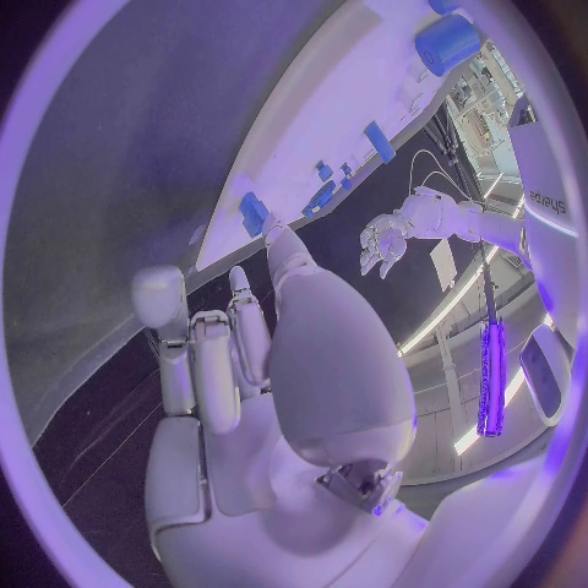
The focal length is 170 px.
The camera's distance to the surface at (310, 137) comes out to 0.092 meters.
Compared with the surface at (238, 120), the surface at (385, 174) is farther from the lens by 0.661 meters.
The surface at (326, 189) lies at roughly 0.265 meters from the camera.
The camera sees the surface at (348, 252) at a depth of 1.053 meters.
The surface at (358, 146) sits 0.170 meters from the camera.
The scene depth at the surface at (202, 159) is 0.070 meters.
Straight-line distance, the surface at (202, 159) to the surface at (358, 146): 0.195 meters.
